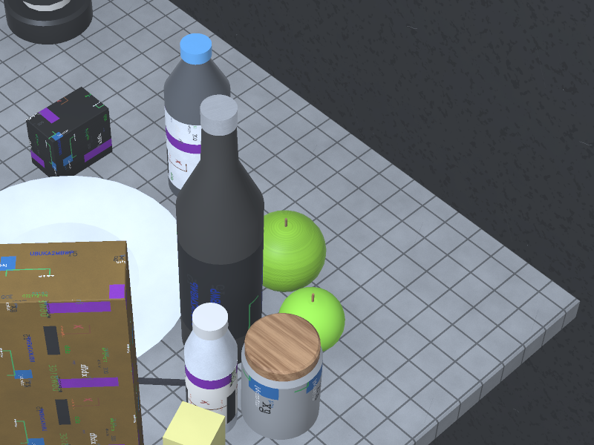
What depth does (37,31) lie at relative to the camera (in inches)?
64.87

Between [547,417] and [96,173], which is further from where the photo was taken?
[547,417]

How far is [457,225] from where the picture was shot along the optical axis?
1505 millimetres

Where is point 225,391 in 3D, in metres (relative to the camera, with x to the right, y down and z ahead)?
(-0.062, 0.147, 1.280)

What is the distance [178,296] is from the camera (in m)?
1.416

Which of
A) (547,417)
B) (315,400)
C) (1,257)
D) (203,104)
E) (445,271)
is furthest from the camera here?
(547,417)

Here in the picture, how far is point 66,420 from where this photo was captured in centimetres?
118.1

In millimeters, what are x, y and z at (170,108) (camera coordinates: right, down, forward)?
(-123, -110, 1429)

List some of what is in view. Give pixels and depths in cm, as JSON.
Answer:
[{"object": "box", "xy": [70, 134], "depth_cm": 148.9}]

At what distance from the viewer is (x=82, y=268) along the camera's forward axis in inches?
42.81

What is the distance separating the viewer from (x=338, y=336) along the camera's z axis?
1371 mm

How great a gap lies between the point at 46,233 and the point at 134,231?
0.290 ft

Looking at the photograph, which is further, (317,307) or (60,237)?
(60,237)

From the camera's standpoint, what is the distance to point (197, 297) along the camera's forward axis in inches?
51.58

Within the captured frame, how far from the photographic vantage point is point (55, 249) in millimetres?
1098

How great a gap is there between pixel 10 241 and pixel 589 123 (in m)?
0.599

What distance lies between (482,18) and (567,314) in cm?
32.8

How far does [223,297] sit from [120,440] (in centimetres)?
16.6
